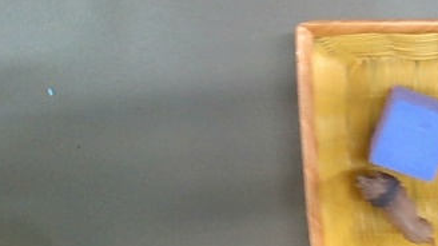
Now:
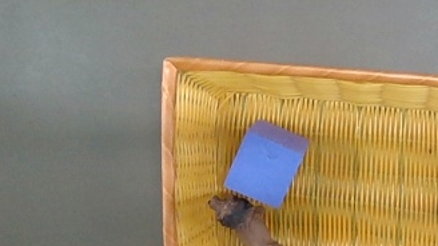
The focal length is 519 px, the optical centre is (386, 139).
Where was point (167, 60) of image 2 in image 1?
[302, 26]
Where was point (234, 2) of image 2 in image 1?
out of view
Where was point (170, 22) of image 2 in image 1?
out of view
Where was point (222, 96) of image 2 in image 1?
[351, 63]
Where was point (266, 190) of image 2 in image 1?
[420, 164]
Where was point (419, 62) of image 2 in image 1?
out of view
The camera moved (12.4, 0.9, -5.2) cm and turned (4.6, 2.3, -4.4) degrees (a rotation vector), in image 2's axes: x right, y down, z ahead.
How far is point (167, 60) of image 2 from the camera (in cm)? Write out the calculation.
In image 1: (302, 26)
Lens distortion: small
Without the rotation = (302, 26) rotated by (-4.6, -2.3, 4.4) degrees = (289, 61)
Shift in x = 289 - 167 = 122 px
Pixels from centre = 289 - 386 = -97 px
Depth = (focal length * move right - pixels from centre * move ahead) / shift = (519 * 12.4 - (-97) * (-5.2)) / 122 = (6435.6 - 504.4) / 122 = 5931.2 / 122 = 48.6 cm
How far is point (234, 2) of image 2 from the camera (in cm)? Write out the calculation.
In image 1: out of view, so can't triangulate
Depth by eye ~ 55.2 cm
